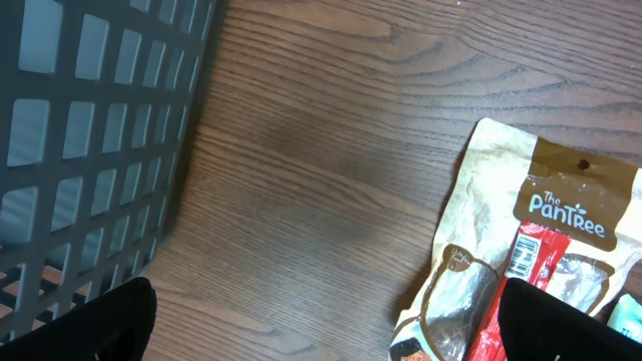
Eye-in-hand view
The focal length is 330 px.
- Looking at the wrist camera feed, what's the up/down separation between the grey basket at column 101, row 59 and the gripper's pointing line?
[A] 5.8 centimeters up
[B] 5.8 centimeters down
- A
- from the fingertips, is the barcode at column 527, row 245 under 8.5 centimeters away
[A] No
[B] Yes
- A
- Along the viewing direction, how far away is the green packet?
[A] 23.8 centimeters
[B] 78.9 centimeters
[C] 43.3 centimeters
- A
- The grey basket: left or right of the hand?
[A] right
[B] left
- B
- Operator check: the green packet left or right of TCP?
[A] left
[B] right
- B
- In this camera frame, is the green packet above or below where the gripper is pointing, i.e. should it move up or down?
[A] down
[B] up
- A
- Depth of the grey basket from the viewer?
[A] 13.8 centimeters
[B] 25.9 centimeters
- A
